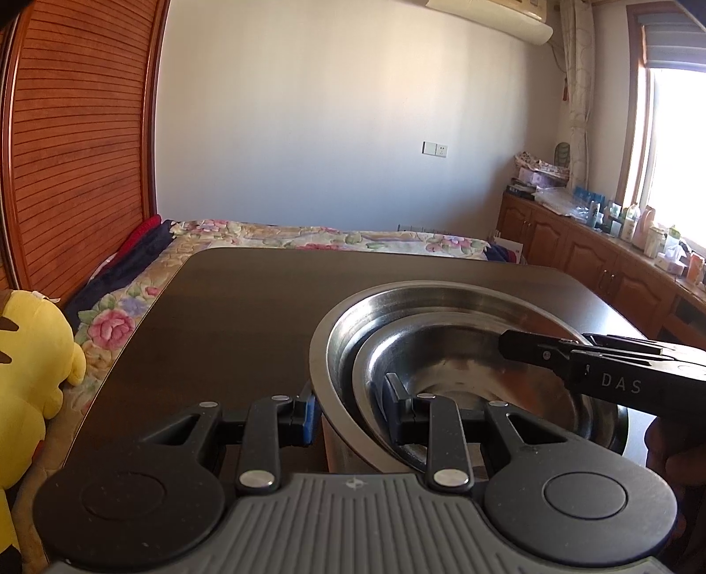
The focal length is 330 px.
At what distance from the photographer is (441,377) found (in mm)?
203

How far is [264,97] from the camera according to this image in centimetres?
168.9

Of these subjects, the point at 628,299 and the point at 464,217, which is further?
the point at 464,217

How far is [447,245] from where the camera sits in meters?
1.42

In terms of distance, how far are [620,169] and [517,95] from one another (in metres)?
0.91

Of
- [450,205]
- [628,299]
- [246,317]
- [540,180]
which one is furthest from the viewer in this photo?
[450,205]

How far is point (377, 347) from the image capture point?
0.18 metres

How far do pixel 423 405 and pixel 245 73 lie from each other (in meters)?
2.22

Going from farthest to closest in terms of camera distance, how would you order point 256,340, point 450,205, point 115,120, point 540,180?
point 450,205 > point 540,180 > point 115,120 > point 256,340

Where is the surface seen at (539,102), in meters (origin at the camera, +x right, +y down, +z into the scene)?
(1.356, -1.514, 1.802)

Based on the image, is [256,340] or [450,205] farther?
[450,205]

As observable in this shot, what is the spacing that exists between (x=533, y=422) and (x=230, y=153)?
2.20 metres

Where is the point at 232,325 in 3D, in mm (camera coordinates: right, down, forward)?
(-121, 18, 305)

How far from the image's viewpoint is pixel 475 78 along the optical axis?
5.678ft

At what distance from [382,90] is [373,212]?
0.84 m

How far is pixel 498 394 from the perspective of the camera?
0.19 meters

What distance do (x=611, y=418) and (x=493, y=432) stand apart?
0.347 feet

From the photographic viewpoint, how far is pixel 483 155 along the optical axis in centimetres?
200.8

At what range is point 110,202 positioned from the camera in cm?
78.0

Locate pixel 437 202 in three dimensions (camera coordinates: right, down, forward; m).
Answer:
(0.563, -0.720, 2.158)

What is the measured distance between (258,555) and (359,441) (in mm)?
68

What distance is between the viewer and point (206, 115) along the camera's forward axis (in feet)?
5.52
